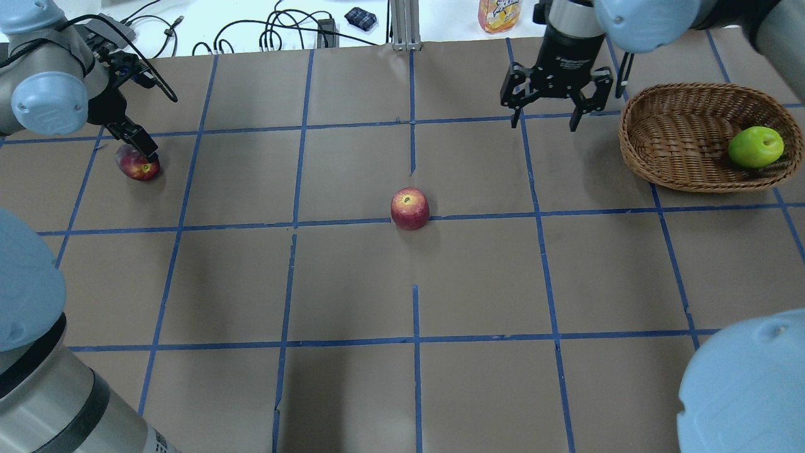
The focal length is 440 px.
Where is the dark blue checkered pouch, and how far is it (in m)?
(363, 20), 1.209 m
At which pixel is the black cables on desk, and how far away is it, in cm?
(286, 29), 123.1 cm
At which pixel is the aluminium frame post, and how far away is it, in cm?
(404, 13), 96.9 cm
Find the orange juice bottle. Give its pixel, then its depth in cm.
(494, 16), 115.2 cm
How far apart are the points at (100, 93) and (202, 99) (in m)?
0.367
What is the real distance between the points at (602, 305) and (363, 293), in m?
0.437
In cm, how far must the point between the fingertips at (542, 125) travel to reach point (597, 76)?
11.2
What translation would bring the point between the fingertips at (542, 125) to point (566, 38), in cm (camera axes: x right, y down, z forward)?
-1.9, -7.1, -15.6
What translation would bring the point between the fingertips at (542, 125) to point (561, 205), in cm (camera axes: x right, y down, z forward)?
9.4, 11.8, 17.9
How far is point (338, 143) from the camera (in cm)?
97.2
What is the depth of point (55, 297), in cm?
32.2
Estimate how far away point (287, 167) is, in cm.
95.0
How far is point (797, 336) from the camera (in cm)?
19.0
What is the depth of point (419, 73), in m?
1.038
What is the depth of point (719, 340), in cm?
22.6
